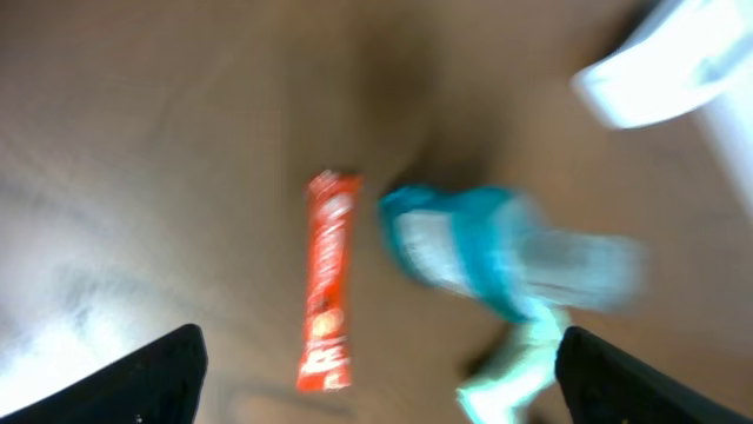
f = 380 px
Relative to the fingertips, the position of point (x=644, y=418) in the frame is lower.
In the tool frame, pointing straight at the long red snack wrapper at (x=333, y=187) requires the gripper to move down.
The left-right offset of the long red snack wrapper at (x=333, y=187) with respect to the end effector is 3.4 cm to the left.
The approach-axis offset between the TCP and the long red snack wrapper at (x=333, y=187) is 19.2 cm.
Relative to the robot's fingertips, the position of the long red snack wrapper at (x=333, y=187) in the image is higher.
